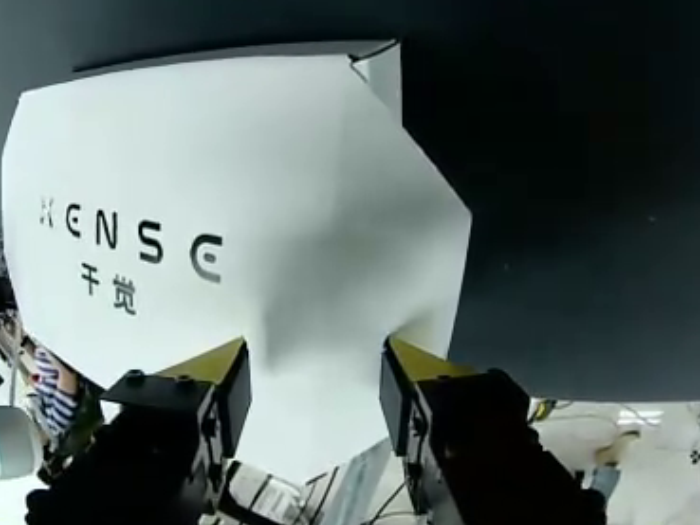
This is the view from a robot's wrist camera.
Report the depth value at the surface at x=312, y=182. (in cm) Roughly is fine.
11 cm.
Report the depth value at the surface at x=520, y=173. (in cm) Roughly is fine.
13 cm.
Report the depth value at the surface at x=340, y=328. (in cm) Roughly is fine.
12 cm.
